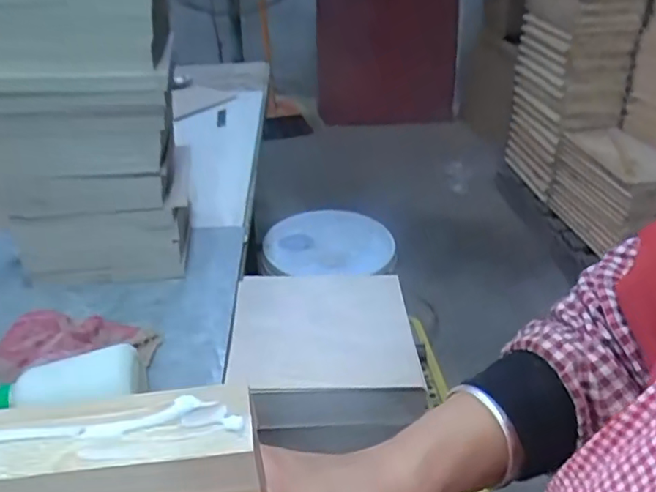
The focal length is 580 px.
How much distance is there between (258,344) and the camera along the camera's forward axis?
0.591m

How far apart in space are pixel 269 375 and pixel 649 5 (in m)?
1.787

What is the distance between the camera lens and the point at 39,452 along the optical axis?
22.0cm

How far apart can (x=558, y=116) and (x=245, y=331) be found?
1.662 meters

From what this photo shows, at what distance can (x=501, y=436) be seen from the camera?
32.0 cm

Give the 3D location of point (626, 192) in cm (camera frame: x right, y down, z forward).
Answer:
(85.9, -15.5, 166.7)

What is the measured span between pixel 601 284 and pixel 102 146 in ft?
1.578

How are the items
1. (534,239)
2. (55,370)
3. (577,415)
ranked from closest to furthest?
(577,415) < (55,370) < (534,239)

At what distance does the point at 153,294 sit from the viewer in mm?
676

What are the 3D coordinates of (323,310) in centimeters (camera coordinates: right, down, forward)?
(-0.5, 7.3, 65.5)

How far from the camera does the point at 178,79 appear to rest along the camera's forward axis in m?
1.352

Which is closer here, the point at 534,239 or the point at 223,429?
the point at 223,429

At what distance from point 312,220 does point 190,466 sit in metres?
1.261

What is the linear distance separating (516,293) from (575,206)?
1.431ft

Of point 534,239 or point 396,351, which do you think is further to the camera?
point 534,239

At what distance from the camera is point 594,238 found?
1811 millimetres

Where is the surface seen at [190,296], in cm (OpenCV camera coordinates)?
(-16.0, 5.9, 67.5)

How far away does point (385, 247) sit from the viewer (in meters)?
1.346

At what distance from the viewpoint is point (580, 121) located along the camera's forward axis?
1.919m

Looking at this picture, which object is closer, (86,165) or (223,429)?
(223,429)

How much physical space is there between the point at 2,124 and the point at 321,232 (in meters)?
0.911

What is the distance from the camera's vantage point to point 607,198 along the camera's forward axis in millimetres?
1718

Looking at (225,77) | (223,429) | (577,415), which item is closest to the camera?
(223,429)
